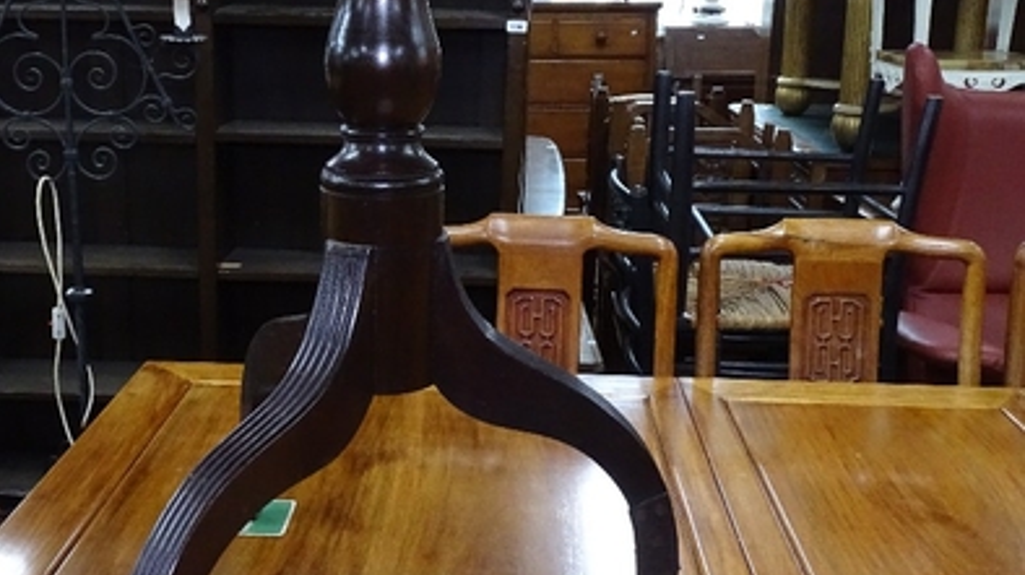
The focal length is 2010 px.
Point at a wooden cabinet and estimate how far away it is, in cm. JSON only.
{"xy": [232, 152], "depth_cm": 341.2}
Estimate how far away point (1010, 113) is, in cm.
291.4
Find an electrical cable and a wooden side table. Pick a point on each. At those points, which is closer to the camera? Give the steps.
Electrical cable: at (61, 303), depth ≈ 325.3 cm
Wooden side table: at (375, 37), depth ≈ 154.0 cm
Depths: 154.0 < 325.3
Closer to the camera: wooden side table
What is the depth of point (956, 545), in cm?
172.1
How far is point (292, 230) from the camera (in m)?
3.494
